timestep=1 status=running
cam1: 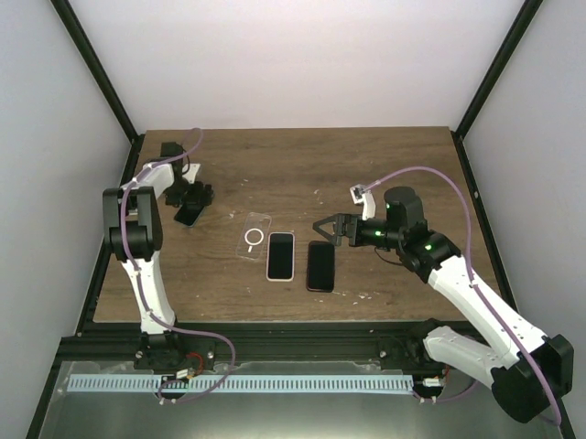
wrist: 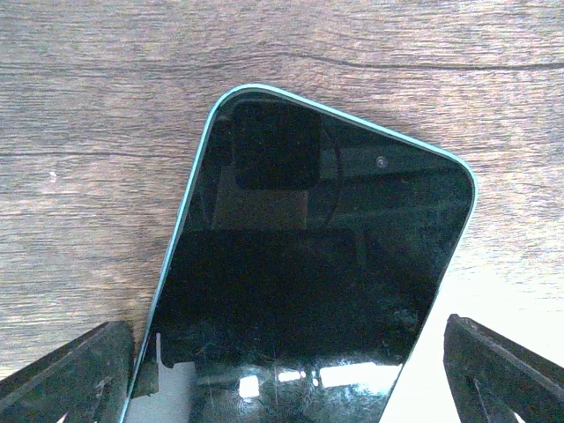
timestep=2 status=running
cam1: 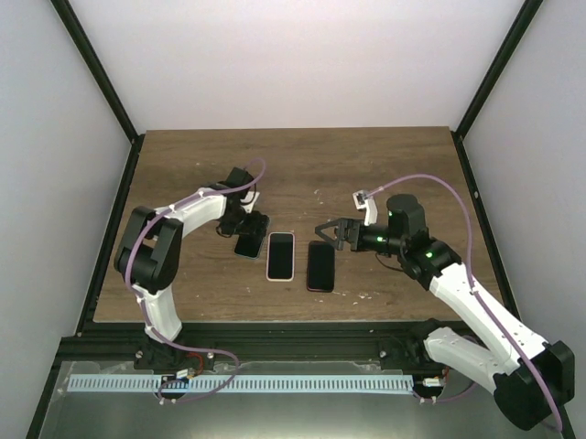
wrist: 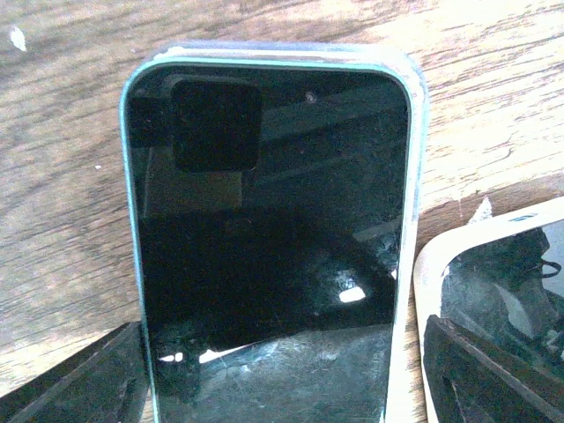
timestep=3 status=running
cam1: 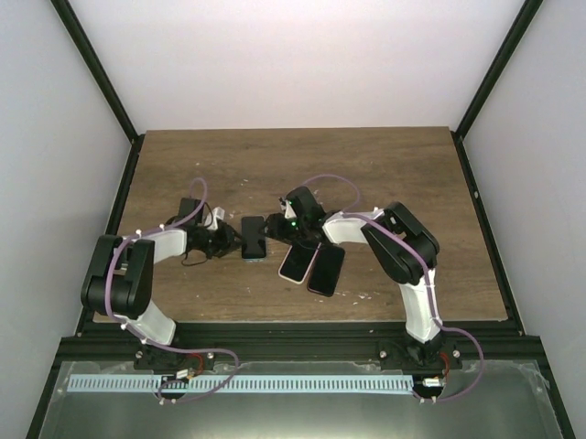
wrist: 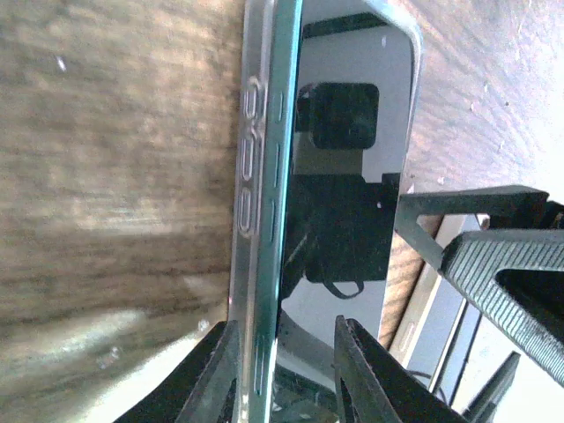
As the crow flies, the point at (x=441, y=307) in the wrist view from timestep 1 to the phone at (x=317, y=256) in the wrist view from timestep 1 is forty-five millimetres.
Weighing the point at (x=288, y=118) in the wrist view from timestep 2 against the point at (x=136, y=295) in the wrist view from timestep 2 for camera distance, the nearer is the point at (x=288, y=118) in the wrist view from timestep 2.
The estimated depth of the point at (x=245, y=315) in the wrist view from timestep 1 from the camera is ninety-three millimetres.
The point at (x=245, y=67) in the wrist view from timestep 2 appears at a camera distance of seventy-six millimetres.
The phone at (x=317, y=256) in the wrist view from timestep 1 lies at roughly ninety-two millimetres from the camera.
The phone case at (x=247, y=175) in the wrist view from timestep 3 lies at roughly ninety-six millimetres from the camera.
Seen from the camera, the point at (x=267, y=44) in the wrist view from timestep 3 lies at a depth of eighty-nine millimetres.
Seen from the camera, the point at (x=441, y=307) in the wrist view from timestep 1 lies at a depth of one hundred six millimetres.
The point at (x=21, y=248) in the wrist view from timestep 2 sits ninety-three millimetres from the camera.
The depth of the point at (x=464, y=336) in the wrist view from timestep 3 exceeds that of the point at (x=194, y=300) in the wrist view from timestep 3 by one hundred ninety-five millimetres.
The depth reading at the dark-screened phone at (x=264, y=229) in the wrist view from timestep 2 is eighty-seven millimetres.
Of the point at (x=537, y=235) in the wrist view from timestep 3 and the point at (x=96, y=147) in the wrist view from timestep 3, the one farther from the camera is the point at (x=537, y=235) in the wrist view from timestep 3.
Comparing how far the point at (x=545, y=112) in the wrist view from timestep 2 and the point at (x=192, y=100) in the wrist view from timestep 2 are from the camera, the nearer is the point at (x=192, y=100) in the wrist view from timestep 2.
